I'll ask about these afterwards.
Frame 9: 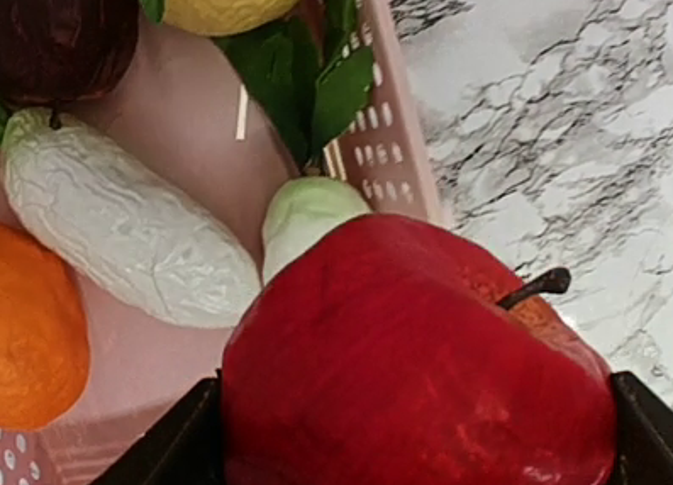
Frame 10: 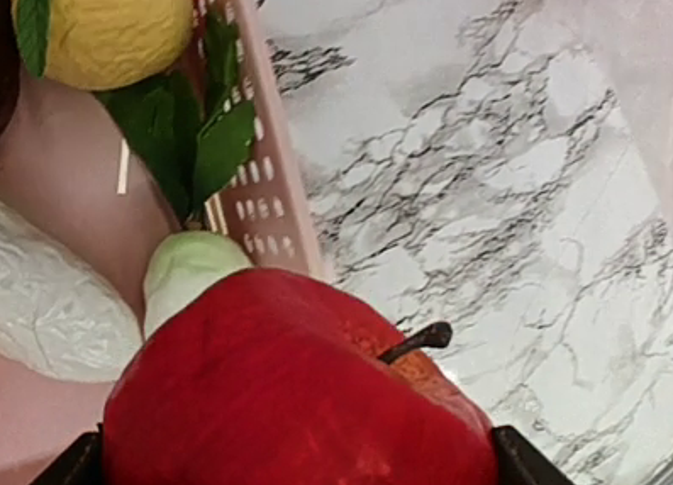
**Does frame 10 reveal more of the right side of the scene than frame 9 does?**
yes

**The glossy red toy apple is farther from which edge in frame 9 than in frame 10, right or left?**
left

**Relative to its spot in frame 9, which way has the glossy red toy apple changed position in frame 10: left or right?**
left

